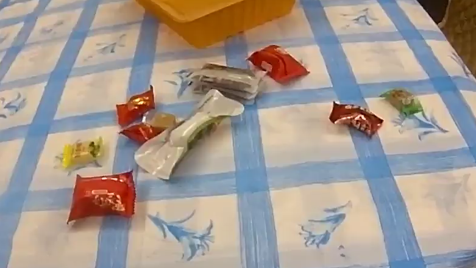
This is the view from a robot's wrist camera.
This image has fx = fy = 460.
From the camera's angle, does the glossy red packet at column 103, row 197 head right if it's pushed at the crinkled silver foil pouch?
Yes.

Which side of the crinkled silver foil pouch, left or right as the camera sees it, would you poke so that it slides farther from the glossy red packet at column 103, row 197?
Left.

